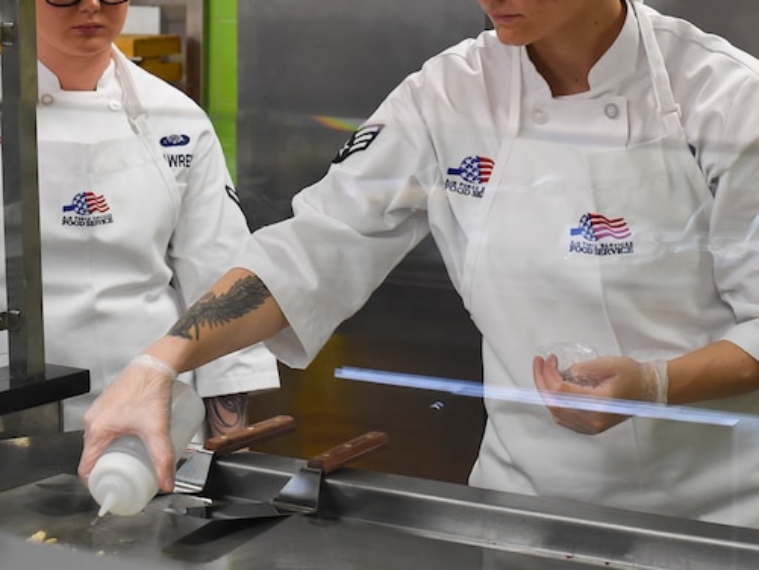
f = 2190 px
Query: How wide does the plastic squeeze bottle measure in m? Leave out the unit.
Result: 0.07
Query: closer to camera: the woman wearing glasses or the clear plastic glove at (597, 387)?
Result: clear plastic glove
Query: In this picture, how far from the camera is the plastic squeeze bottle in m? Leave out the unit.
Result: 2.26
